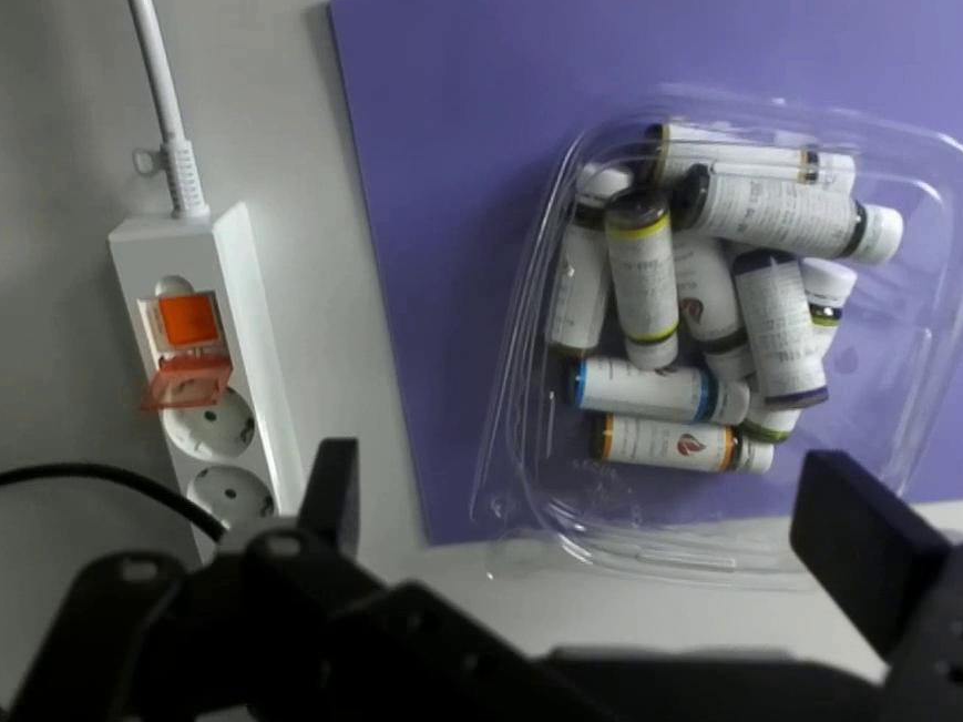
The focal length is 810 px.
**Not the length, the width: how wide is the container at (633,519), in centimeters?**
19.8 centimeters

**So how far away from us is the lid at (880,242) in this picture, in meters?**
0.296 meters

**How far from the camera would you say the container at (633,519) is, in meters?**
0.404 meters

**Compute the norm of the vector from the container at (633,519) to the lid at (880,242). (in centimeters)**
17.2 centimeters

